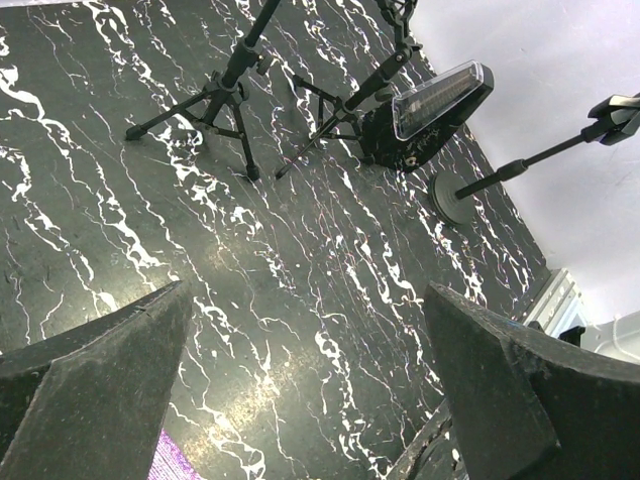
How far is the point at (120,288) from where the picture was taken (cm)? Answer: 40.4 centimeters
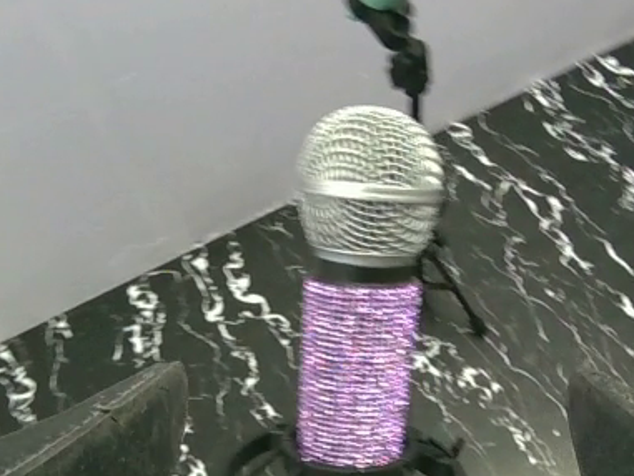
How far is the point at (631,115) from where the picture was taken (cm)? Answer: 84.5 centimeters
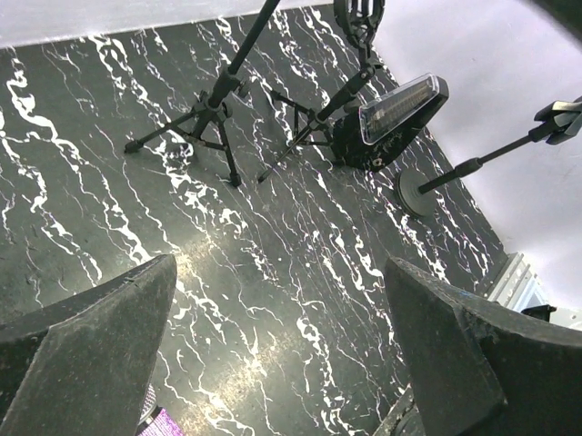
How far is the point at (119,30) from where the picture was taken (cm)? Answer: 52.5 centimeters
